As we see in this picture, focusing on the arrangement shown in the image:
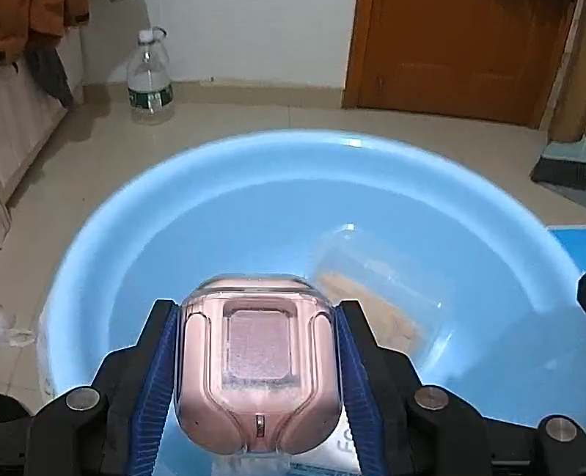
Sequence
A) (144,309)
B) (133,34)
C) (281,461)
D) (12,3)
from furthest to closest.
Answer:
(133,34)
(12,3)
(144,309)
(281,461)

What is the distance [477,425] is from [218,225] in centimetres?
21.6

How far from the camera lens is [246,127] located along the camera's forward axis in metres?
1.505

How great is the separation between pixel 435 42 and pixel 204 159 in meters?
1.497

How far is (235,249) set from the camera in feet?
0.911

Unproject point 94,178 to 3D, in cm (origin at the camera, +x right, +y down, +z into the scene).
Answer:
(-58.6, -17.0, 123.7)

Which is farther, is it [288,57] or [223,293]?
[288,57]

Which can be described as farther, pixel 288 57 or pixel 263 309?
pixel 288 57

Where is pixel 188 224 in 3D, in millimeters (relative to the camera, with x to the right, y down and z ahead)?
(-60, -7, 254)

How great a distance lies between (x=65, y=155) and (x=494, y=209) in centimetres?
137.8

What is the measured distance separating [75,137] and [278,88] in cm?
75.2

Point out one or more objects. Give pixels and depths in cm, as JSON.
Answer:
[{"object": "earbud case", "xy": [260, 364], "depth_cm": 9.9}, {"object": "blue basin", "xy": [515, 243], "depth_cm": 23.6}]

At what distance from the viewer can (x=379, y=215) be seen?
28.6 centimetres

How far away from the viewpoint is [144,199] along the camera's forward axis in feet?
0.755

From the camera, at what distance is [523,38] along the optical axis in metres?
1.448

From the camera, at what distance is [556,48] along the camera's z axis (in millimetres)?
1476

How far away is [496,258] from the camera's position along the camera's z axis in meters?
0.247

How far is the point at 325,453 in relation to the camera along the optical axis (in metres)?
0.201
